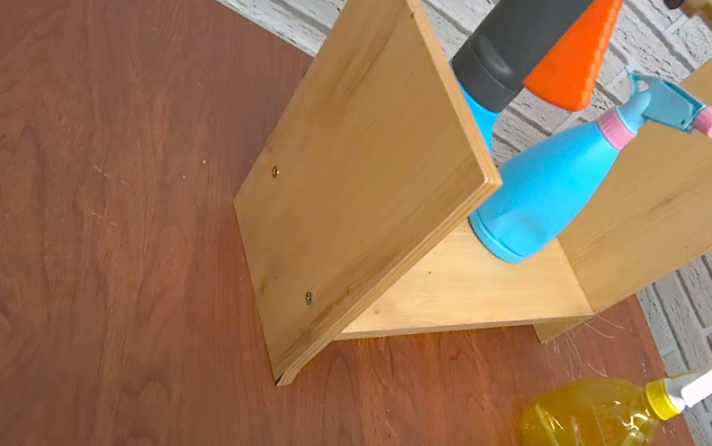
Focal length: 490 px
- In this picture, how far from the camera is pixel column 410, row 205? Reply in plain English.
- Relative to the camera, pixel column 410, row 205 sits at a depth of 9.7 inches.
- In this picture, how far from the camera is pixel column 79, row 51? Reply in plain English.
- Relative to the camera, pixel column 79, row 51 sits at a depth of 16.5 inches.
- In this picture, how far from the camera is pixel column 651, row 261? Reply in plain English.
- Relative to the camera, pixel column 651, row 261 sits at a depth of 18.8 inches.
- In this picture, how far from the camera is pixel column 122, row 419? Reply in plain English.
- Relative to the camera, pixel column 122, row 419 sits at a depth of 11.4 inches.
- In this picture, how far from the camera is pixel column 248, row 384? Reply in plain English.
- Relative to the camera, pixel column 248, row 384 sits at a depth of 13.4 inches.
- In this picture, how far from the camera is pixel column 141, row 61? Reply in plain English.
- Relative to the camera, pixel column 141, row 61 sits at a depth of 17.6 inches.
